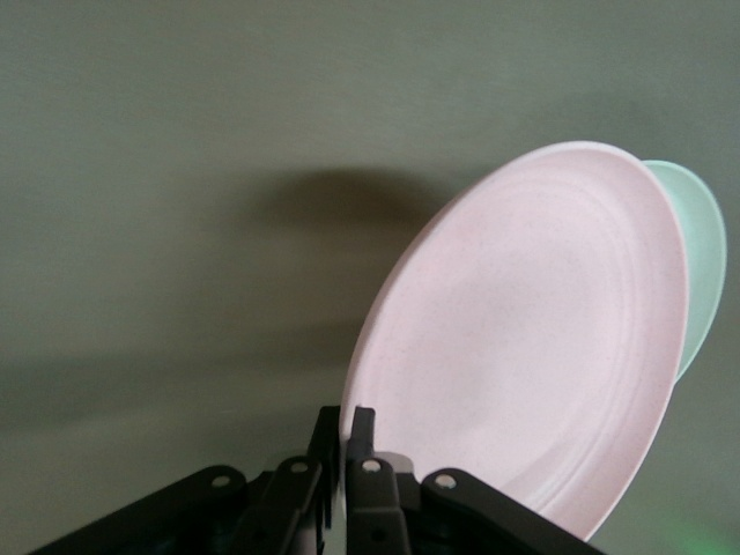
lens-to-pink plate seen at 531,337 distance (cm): 20
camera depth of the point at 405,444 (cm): 18
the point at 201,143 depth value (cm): 20
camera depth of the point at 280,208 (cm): 22
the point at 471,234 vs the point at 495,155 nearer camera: point at 471,234
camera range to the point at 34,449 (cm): 21
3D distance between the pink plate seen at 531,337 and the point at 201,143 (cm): 17
